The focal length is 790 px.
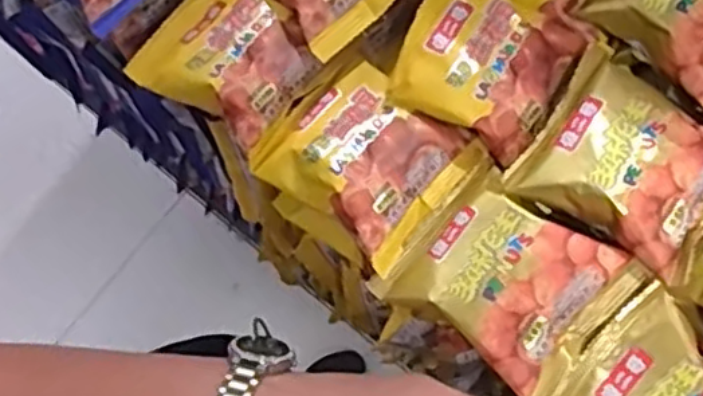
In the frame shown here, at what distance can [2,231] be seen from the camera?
5.065 ft

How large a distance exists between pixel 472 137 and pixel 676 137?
3.67 inches

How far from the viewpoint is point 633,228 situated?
1.153 feet

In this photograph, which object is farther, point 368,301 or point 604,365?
point 368,301

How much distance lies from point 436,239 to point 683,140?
0.119m

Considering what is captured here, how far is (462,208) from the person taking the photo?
1.229ft

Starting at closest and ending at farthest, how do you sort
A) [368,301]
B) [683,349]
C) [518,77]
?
[683,349]
[518,77]
[368,301]

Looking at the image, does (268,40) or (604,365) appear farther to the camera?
(268,40)

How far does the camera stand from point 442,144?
388 millimetres

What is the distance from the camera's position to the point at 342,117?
1.267ft

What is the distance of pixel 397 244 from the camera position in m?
0.374

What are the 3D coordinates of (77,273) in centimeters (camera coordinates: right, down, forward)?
(-52.9, 14.5, 153.2)

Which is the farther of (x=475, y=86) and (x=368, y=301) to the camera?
(x=368, y=301)

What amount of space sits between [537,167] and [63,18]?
0.284 metres

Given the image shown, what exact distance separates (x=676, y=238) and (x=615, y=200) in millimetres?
31

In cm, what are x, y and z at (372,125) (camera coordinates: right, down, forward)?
(1.0, -3.5, 38.4)

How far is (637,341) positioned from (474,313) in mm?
74

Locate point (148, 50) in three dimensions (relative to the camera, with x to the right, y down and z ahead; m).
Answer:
(-0.103, -0.075, 0.406)

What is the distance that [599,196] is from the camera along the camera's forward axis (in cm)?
35.7

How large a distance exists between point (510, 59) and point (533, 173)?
56 mm

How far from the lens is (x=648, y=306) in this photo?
0.355 meters

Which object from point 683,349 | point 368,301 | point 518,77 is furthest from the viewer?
point 368,301

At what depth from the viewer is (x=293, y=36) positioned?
39.6 centimetres
